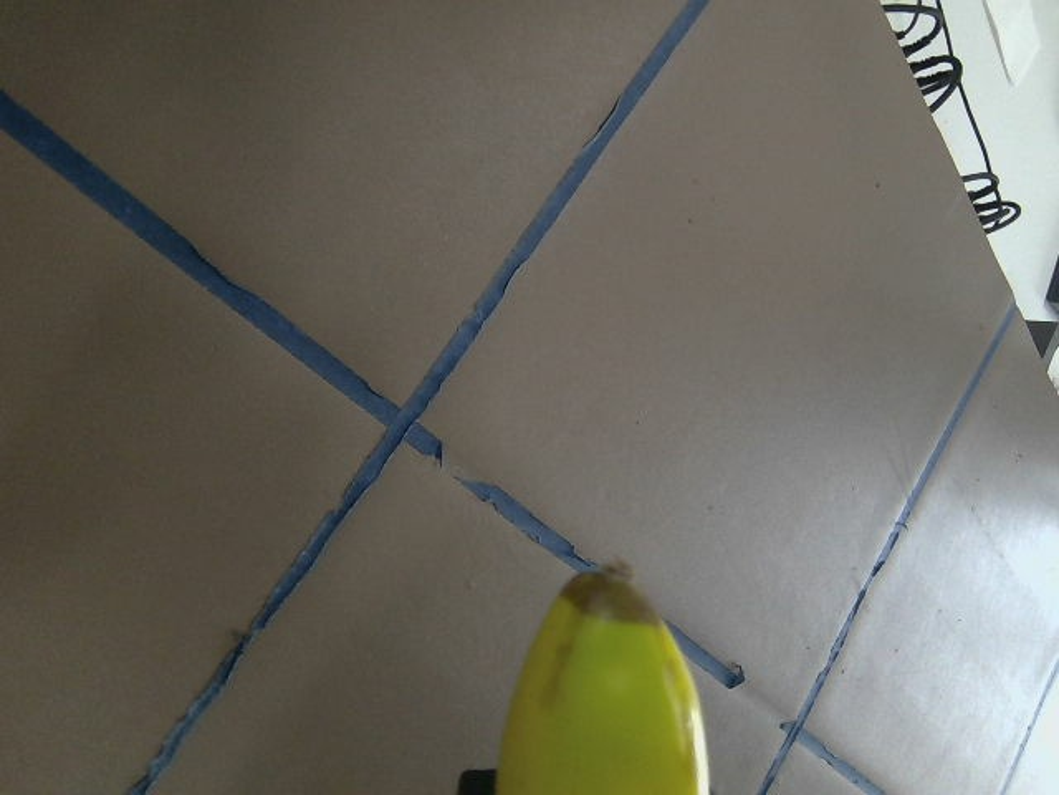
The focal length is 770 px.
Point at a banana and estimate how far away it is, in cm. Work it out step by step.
Pixel: (604, 716)
Edges: (520, 679), (690, 679)
Apparent span = 690 − 520 = 170 px
Physical span ≈ 3.5 cm
Distance from the camera = focal length × physical span / apparent span = 770 × 3.5 / 170 = 15.9 cm
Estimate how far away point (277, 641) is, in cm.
32.5
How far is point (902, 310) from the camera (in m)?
0.553
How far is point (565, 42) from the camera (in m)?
0.362
